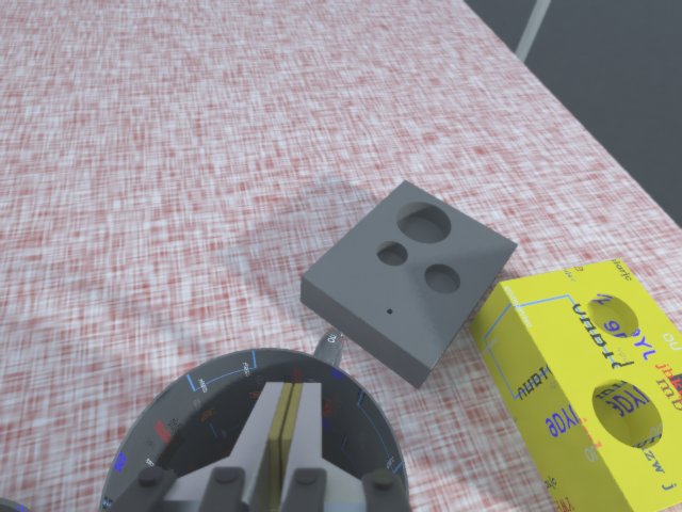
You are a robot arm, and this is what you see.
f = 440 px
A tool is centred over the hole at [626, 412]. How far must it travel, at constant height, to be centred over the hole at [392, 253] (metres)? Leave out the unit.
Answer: 0.17
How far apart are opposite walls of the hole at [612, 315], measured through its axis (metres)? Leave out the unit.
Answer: 0.03
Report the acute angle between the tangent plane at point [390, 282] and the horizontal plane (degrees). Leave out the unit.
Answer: 0
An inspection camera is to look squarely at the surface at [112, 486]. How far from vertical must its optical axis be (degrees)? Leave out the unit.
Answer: 89
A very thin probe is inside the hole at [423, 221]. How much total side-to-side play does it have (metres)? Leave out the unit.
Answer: 0.05
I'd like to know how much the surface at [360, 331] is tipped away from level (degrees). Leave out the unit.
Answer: 90
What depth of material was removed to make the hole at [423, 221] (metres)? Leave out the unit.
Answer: 0.02
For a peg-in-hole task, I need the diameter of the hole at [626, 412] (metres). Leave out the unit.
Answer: 0.04
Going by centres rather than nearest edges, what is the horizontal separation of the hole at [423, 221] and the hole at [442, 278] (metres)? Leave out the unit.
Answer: 0.06
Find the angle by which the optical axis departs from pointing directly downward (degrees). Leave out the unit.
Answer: 38
